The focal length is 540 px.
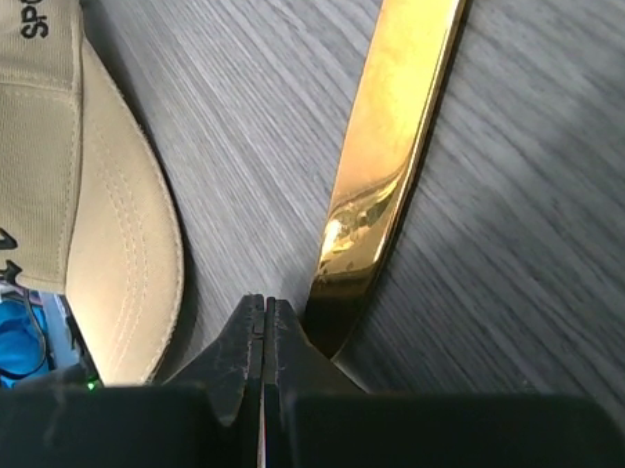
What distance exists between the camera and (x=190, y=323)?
22.7 cm

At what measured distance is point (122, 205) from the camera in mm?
218

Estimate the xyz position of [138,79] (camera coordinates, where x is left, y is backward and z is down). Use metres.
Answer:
(0.070, -0.214, -0.062)

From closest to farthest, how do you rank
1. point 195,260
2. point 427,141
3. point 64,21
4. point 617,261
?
point 617,261
point 427,141
point 195,260
point 64,21

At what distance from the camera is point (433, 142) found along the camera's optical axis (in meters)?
0.096

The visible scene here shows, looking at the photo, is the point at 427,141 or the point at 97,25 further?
the point at 97,25

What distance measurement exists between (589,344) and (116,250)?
18.7cm

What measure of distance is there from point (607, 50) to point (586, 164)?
15 mm

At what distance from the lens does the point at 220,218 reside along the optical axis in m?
0.178

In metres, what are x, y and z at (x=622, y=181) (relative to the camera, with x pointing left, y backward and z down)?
(-0.040, -0.072, -0.007)

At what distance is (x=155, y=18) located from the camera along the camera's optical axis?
0.187m

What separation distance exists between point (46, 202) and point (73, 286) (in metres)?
0.044

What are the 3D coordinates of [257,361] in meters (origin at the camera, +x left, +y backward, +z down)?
(0.010, -0.095, 0.023)

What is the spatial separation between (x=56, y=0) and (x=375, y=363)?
8.30 inches

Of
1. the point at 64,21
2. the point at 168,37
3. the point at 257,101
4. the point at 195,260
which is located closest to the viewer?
the point at 257,101

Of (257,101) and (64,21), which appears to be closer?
(257,101)

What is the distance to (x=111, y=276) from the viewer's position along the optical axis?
225 mm

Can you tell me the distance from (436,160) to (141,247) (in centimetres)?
14.8

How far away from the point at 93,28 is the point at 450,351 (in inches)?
9.06

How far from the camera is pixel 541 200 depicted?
8.2 centimetres

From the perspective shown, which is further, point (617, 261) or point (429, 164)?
point (429, 164)

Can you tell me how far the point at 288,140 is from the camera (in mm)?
134

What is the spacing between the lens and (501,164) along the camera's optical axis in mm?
86
